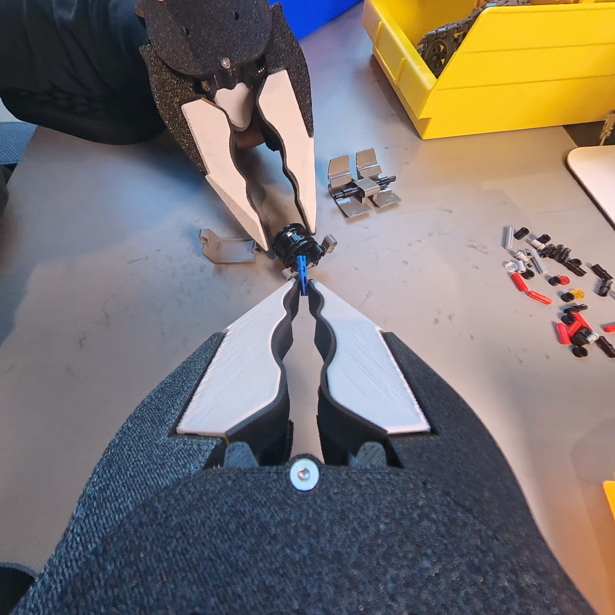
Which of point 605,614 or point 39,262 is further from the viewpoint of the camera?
point 39,262

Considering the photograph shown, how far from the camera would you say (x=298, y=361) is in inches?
7.06

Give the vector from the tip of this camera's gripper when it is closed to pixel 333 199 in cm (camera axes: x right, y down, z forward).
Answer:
(2.5, -8.7, 9.0)

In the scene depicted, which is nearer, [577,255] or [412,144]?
[577,255]

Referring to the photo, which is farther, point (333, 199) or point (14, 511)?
point (333, 199)

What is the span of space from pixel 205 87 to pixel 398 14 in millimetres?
332

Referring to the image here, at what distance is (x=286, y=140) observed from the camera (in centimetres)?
17.4

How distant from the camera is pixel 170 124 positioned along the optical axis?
16.2 cm

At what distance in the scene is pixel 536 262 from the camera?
0.710 feet

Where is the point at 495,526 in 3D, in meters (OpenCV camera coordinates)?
(0.035, 0.041, 0.048)

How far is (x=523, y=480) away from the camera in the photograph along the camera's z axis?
0.507ft

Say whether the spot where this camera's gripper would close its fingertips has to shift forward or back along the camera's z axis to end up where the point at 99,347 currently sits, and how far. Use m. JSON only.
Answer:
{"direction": "forward", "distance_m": 0.026}

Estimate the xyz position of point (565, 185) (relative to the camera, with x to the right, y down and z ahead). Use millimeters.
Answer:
(259, -122, 259)

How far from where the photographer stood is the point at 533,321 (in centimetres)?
19.8

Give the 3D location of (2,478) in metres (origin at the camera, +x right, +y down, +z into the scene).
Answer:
(-0.173, 0.097, 0.146)

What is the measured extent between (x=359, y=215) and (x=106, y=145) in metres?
0.264

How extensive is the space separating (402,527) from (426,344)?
15.9 centimetres

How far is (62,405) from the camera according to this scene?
6.40 inches

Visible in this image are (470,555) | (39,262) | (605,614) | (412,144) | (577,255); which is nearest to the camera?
(470,555)

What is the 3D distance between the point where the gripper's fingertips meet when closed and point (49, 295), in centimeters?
19.7

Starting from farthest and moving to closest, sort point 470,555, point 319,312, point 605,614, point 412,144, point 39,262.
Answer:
point 412,144 > point 39,262 > point 605,614 > point 319,312 > point 470,555

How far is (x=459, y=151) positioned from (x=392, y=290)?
195 millimetres

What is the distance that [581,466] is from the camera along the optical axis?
0.158 m

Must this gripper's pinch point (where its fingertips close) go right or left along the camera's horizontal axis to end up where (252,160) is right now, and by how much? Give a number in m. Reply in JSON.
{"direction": "left", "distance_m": 0.055}

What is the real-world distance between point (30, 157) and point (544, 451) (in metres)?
0.486

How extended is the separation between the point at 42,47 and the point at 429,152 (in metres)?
0.375

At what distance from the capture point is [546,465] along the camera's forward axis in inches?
6.23
